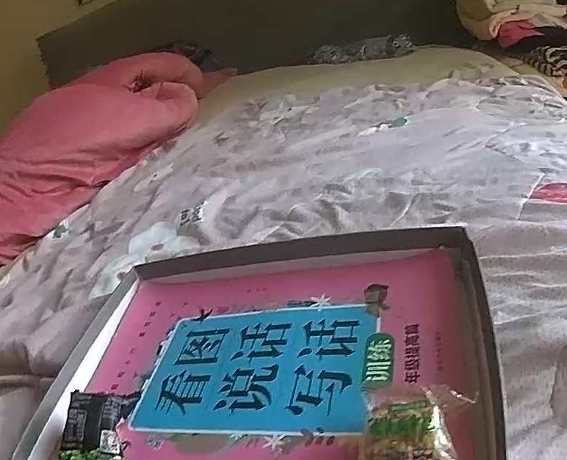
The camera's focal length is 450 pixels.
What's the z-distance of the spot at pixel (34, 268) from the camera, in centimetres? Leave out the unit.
59.7

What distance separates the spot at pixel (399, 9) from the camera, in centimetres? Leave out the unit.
181.0

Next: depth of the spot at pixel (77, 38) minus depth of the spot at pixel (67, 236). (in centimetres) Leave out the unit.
146.1

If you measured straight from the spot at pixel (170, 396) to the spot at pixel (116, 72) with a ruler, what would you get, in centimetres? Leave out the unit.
112.8

